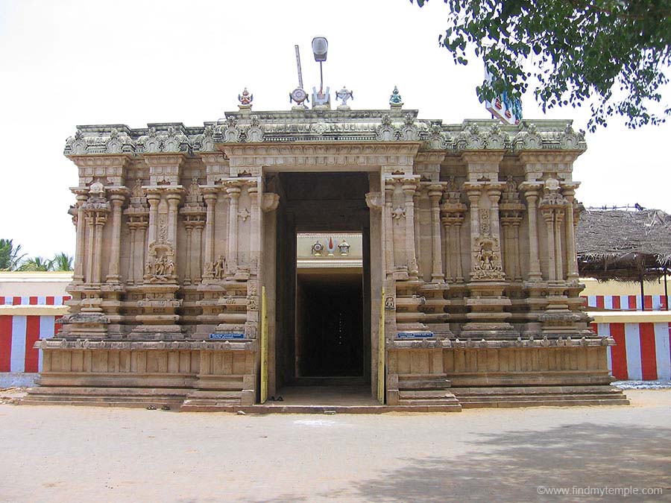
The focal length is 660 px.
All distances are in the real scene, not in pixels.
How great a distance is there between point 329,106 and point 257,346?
6.45m

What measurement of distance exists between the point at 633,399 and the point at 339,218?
8763 millimetres

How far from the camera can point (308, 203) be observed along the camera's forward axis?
18703mm

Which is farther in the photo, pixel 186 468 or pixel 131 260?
pixel 131 260

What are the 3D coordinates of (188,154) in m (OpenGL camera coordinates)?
(-3.37, 2.23, -15.18)

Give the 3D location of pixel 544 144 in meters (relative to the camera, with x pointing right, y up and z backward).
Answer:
(4.70, 2.41, -14.85)

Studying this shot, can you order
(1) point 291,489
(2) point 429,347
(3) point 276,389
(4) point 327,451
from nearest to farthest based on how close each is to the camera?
1. (1) point 291,489
2. (4) point 327,451
3. (2) point 429,347
4. (3) point 276,389

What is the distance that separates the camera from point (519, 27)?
8.12 metres

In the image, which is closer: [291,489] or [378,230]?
[291,489]

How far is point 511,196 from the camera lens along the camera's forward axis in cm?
1514

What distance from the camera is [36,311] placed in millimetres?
17812

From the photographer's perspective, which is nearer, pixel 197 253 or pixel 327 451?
pixel 327 451

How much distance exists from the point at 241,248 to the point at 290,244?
4.84 m

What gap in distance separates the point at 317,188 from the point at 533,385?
321 inches

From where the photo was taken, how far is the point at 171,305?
14617 mm

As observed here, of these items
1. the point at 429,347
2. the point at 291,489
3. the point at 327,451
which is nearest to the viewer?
the point at 291,489

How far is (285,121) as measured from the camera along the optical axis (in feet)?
50.2

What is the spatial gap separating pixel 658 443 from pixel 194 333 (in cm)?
929

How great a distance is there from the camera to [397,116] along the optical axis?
50.3 ft

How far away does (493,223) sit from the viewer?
1471cm

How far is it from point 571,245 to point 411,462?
8.30 meters

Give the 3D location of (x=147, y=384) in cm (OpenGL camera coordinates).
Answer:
(-400, -282, -1402)

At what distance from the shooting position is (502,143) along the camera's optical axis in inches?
584
